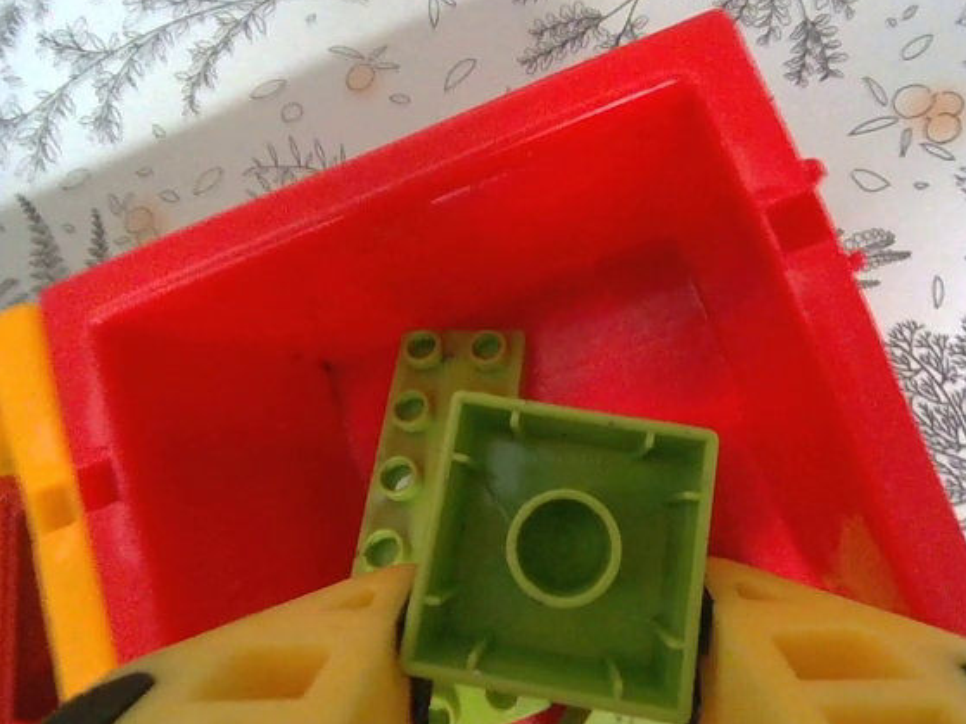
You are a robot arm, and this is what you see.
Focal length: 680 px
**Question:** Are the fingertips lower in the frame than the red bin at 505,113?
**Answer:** Yes.

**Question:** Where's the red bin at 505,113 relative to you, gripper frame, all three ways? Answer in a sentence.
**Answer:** Relative to the gripper's fingertips, the red bin at 505,113 is positioned 0.7cm to the left, 5.9cm up and 3.6cm forward.

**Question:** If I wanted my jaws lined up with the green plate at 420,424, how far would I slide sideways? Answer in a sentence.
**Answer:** The left/right gap between the gripper fingers and the green plate at 420,424 measures 2.8cm to the left.

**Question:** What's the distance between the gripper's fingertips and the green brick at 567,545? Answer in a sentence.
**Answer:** The straight-line distance between the gripper tips and the green brick at 567,545 is 1.2cm.

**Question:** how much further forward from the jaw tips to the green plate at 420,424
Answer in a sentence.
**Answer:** The green plate at 420,424 lies ahead of the gripper tips, along the gripper axis, by 6.0cm.

